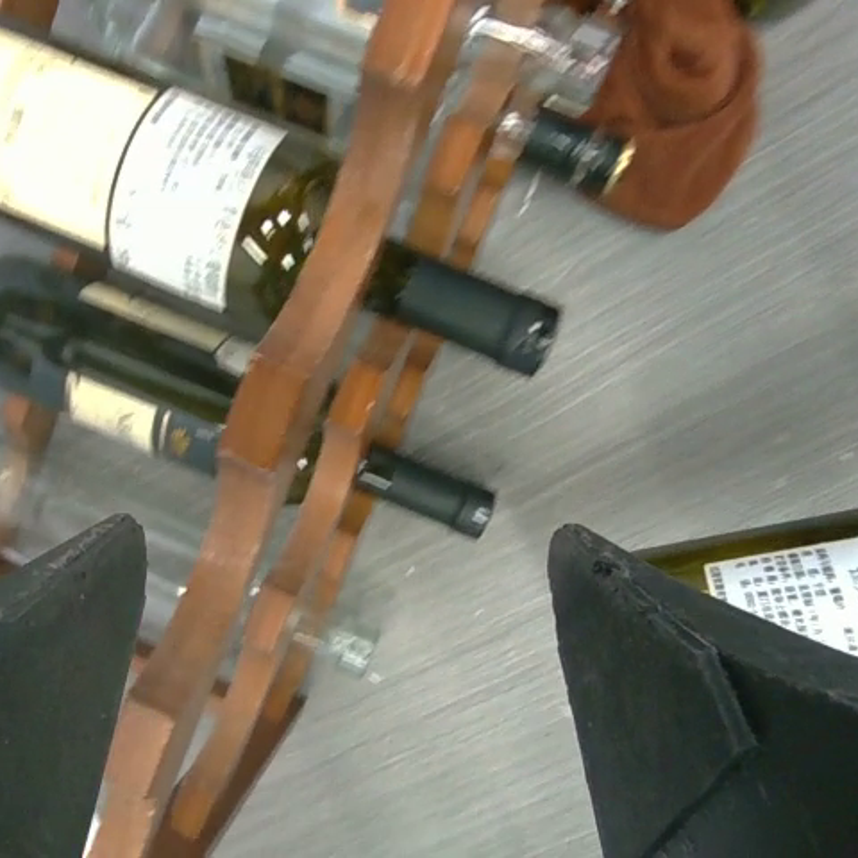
Query: If the robot kept only the right half of the image, would the brown cloth at (676, 102) still be visible?
Result: Yes
Query: In an unaltered print of this photo, which half, right or left, should you tell a friend to check for the wine bottle at (113, 159)?
Result: Left
Query: If I add a logo on one half, which half keeps it off the wine bottle at (113, 159), right or left?
Result: Right
